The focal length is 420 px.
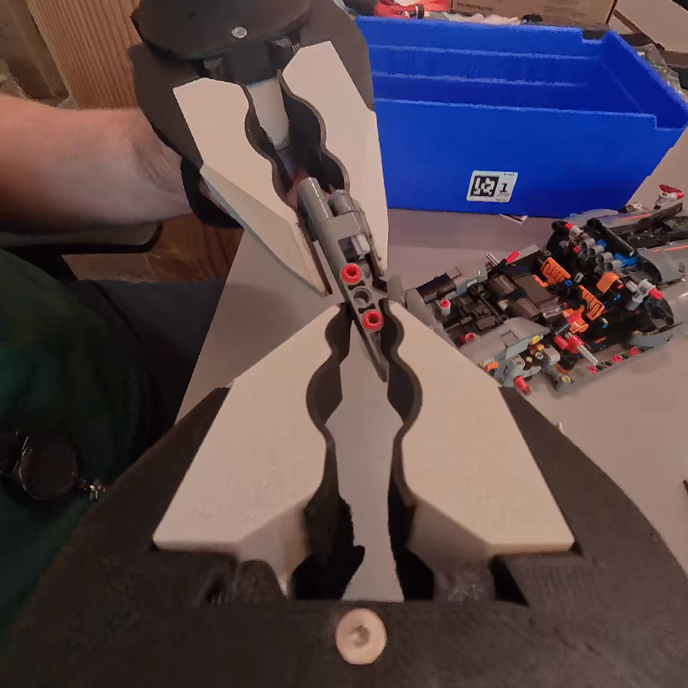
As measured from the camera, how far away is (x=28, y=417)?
216mm

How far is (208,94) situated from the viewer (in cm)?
16.6

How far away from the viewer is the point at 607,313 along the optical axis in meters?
0.288

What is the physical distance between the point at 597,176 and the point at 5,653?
0.444m

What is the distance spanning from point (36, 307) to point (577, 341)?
0.330 metres

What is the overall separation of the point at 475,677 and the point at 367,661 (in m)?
0.012

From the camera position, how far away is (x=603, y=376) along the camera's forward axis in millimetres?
284

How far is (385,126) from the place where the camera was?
0.338 meters

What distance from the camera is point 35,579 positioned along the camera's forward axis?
0.198 metres

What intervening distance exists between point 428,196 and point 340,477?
0.906ft

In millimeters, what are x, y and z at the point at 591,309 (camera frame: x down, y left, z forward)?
(-25, -177, 286)

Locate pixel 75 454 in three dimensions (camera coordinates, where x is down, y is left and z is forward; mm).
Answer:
(56, 133, 219)

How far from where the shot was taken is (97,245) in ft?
1.508

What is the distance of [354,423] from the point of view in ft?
0.871

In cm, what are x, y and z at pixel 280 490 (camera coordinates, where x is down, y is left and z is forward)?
(2.5, 1.0, 7.2)

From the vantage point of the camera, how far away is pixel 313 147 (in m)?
0.185
